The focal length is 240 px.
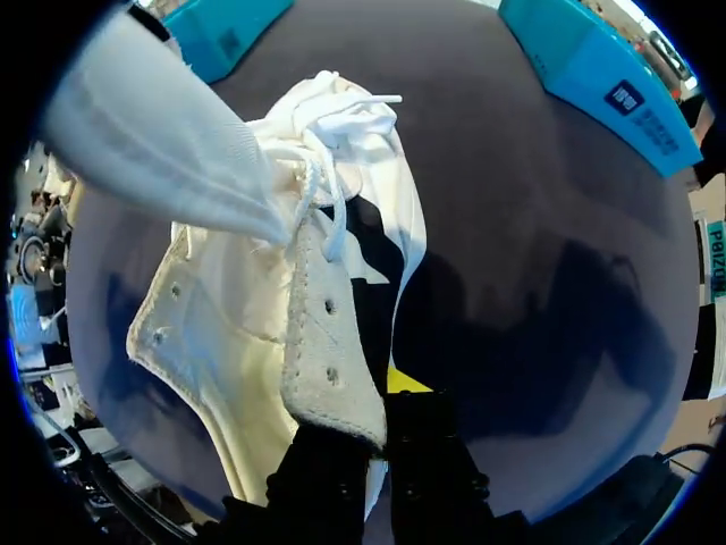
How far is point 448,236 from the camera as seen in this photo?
163mm

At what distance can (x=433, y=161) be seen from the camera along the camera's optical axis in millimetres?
167

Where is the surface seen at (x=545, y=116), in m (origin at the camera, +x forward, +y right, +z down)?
(0.168, 0.183, -0.179)

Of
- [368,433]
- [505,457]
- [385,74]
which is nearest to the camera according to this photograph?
[368,433]

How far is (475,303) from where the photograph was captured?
0.526 feet

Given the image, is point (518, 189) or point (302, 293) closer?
point (302, 293)

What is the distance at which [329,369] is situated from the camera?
0.216 feet

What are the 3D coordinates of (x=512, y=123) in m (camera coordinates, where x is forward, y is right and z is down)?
(0.168, 0.129, -0.151)

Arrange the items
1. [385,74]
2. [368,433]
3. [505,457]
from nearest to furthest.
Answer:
[368,433] < [505,457] < [385,74]

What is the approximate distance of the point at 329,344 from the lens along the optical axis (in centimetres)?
7.0

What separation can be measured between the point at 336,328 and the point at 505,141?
210 mm

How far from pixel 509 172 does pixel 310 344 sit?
0.647 ft

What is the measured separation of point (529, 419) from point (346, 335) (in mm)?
193

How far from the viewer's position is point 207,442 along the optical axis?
156 millimetres

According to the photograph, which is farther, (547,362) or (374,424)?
(547,362)

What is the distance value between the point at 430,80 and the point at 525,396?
0.305 meters

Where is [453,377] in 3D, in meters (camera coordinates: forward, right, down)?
(0.158, 0.054, 0.072)

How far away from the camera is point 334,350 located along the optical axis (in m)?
0.071

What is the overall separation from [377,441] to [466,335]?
11.6 cm

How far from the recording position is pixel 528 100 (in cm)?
17.0

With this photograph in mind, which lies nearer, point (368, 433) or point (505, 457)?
point (368, 433)

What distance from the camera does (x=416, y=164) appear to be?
167 mm

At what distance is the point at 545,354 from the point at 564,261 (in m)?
0.081
